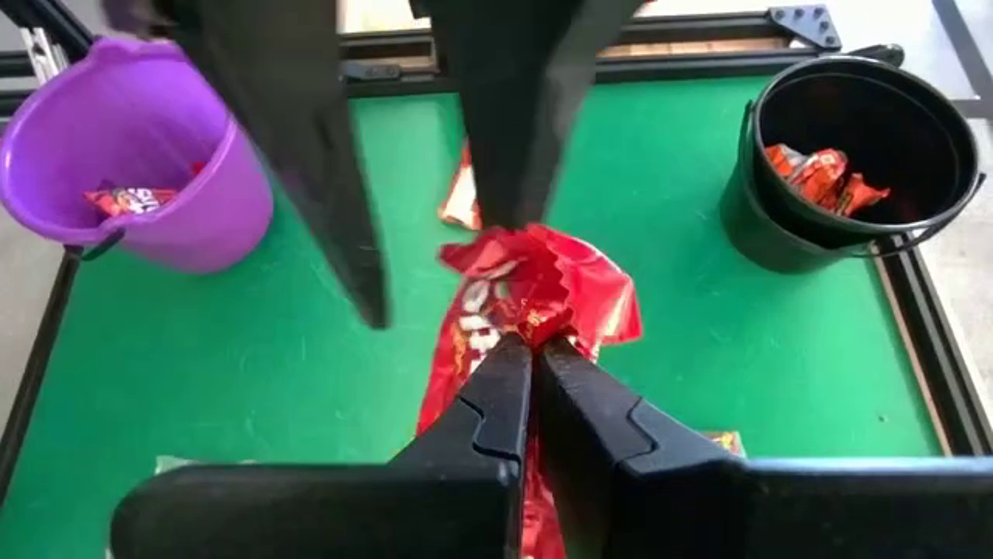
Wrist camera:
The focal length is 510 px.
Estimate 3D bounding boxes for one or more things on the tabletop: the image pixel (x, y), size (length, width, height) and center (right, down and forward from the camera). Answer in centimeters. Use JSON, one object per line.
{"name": "black bucket", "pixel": [896, 129], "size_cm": [14.9, 14.5, 11.7], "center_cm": [25.9, -7.7, 40.3]}

